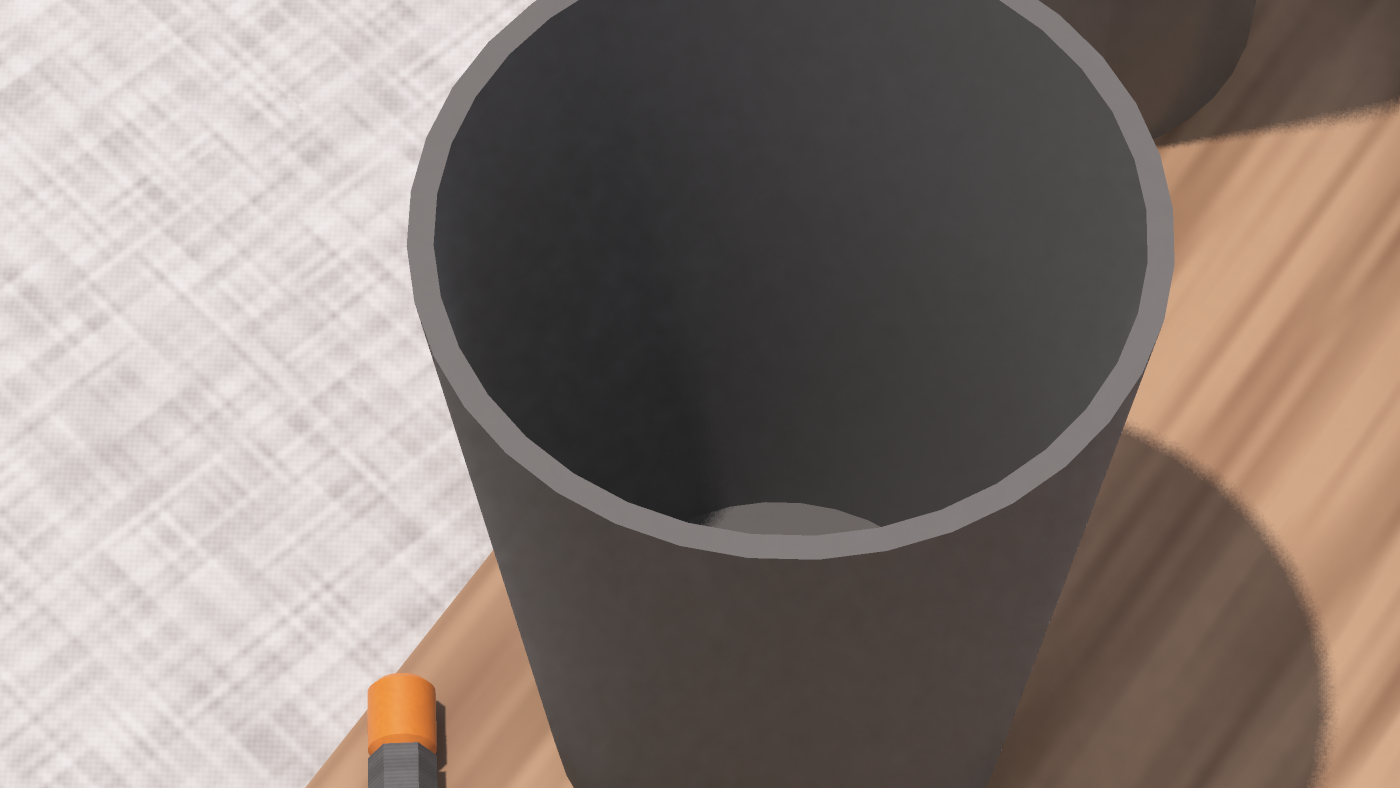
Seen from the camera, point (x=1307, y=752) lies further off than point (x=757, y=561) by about 110 mm.
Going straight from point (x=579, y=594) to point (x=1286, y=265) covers 160 mm.
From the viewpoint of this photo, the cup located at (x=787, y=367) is 619 mm away.
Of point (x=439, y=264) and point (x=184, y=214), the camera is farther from point (x=184, y=214).
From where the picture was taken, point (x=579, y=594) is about 543 mm away.
